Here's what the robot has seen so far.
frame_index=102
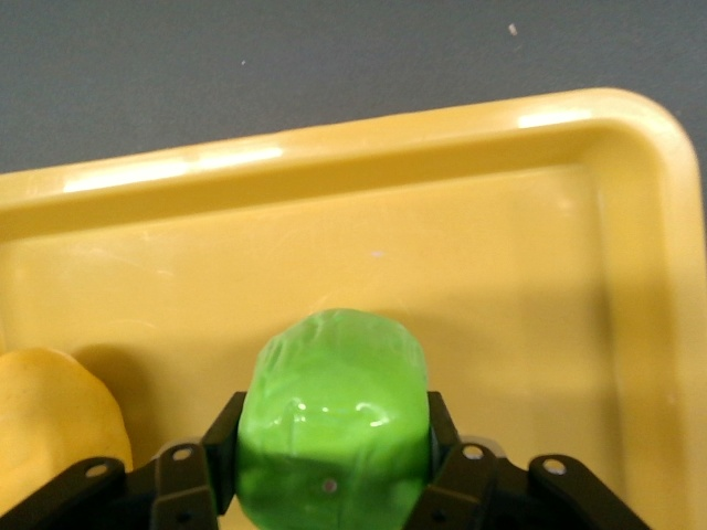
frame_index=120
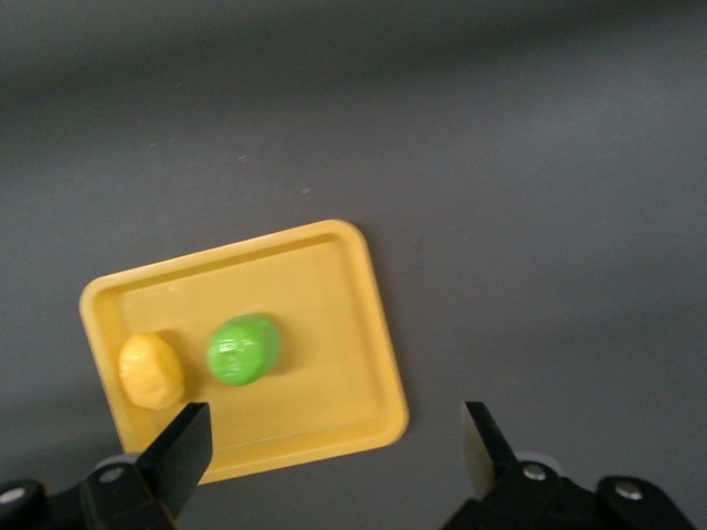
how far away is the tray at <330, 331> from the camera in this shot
497 mm.

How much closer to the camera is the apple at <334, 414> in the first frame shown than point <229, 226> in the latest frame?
371 mm.

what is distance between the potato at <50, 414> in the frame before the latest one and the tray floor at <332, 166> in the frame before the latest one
141 mm.

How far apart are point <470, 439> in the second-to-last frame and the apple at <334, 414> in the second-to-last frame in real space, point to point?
41 mm.

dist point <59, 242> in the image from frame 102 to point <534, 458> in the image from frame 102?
220 mm.

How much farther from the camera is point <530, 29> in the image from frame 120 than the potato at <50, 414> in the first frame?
302 mm.

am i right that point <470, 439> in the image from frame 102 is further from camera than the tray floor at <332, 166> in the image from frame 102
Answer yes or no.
No.

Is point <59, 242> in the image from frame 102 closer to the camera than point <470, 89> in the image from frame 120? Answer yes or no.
Yes.

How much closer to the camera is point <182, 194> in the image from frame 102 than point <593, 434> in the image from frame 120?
316 mm.

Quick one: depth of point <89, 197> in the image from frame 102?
181 mm.

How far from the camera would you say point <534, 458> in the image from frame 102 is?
109 mm.

